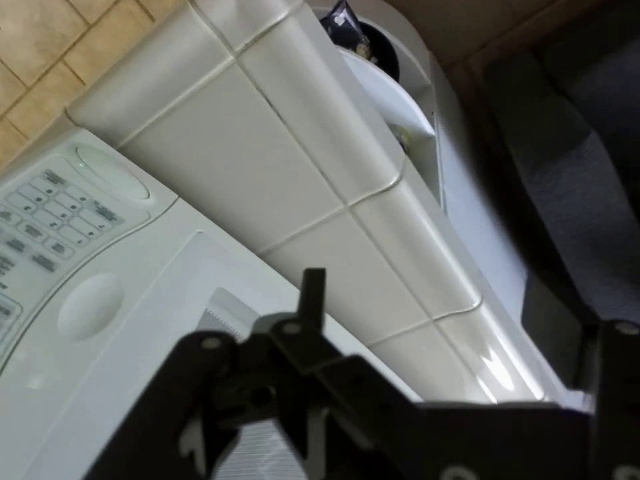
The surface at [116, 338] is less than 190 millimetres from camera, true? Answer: no
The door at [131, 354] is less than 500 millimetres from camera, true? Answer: yes
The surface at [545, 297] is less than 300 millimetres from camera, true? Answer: yes
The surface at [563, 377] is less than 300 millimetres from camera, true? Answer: yes
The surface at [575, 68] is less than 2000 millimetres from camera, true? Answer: yes
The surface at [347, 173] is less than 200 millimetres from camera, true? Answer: no
